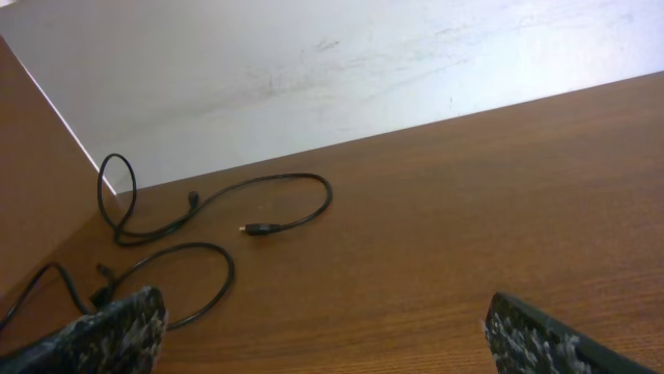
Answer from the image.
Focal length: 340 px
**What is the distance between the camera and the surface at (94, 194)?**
66.4 cm

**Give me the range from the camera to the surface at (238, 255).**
41.5 cm

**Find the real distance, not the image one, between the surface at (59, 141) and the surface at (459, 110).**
72.9 cm

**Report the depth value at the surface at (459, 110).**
59.1 cm

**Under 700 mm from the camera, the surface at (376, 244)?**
yep

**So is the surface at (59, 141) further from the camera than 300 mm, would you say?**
yep

